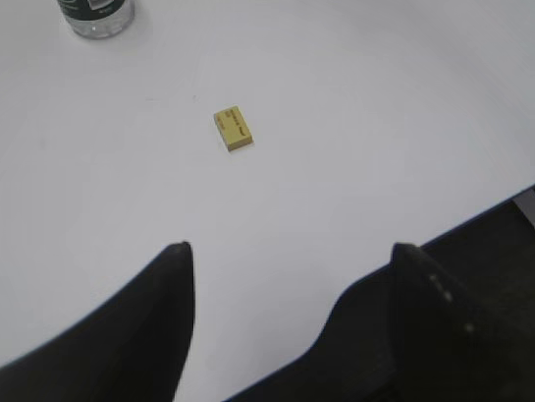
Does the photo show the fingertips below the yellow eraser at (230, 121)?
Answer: yes
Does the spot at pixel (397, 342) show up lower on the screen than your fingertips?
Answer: yes
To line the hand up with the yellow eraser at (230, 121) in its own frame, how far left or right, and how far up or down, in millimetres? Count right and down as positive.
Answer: (-43, 45)
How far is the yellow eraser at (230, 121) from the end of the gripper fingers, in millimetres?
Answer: 273
